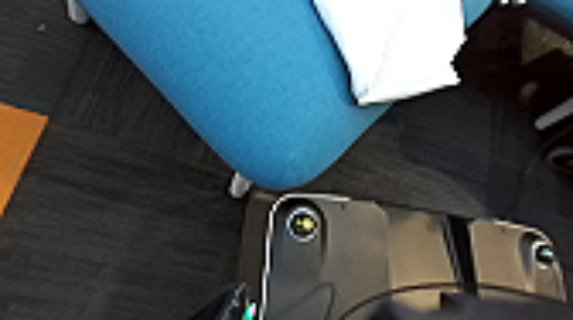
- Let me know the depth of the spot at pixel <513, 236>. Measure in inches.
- 25.4 inches.
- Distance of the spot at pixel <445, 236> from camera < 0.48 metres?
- No.
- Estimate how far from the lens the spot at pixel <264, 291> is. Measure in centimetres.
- 47.0 centimetres.
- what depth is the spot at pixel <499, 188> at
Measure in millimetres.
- 1039 millimetres.
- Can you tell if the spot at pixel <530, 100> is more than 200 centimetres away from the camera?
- No.
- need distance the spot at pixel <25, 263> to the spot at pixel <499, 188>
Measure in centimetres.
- 134.7 centimetres.
